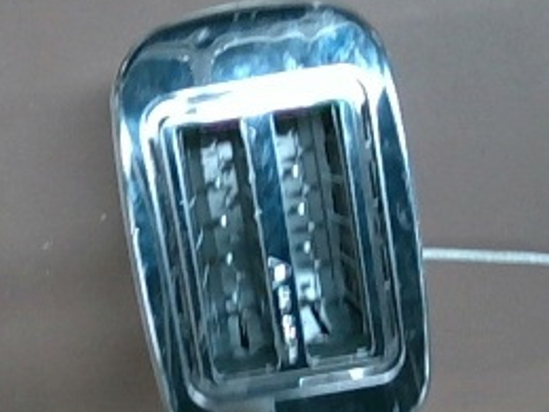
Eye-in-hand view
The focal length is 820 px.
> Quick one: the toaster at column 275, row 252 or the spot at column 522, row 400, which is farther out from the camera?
spot at column 522, row 400
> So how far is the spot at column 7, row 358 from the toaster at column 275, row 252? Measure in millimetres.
281
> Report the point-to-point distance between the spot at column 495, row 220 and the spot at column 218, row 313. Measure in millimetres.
272
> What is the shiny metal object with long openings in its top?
A toaster
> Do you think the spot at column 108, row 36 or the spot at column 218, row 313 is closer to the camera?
spot at column 218, row 313
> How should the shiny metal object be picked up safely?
Make sure it is unplugged and cool, then hold it by its outer sides.
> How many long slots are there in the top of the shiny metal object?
Two slots
